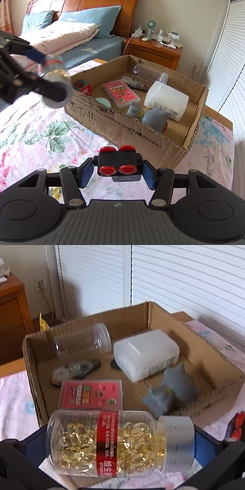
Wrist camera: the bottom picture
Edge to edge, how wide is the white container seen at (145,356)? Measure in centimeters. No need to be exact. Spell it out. seven centimetres
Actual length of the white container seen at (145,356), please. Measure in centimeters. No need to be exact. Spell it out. ten centimetres
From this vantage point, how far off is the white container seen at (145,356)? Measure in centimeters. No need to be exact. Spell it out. thirty-one centimetres
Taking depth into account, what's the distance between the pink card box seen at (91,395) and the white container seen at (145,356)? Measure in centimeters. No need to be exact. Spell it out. nine centimetres
